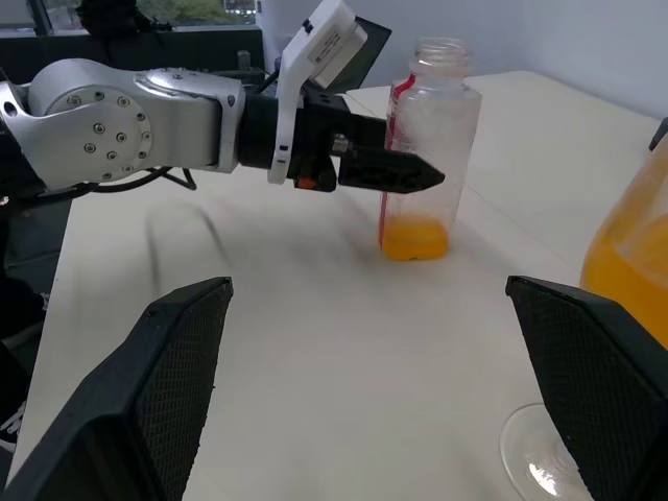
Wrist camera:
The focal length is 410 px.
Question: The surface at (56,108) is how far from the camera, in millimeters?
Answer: around 214 mm

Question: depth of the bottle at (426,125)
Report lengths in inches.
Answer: around 10.6 in

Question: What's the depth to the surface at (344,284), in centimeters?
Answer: around 31.1 cm

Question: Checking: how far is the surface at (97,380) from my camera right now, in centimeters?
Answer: around 6.1 cm

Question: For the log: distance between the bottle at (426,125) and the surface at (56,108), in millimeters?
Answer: around 215 mm

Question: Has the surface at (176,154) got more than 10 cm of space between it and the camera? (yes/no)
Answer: yes

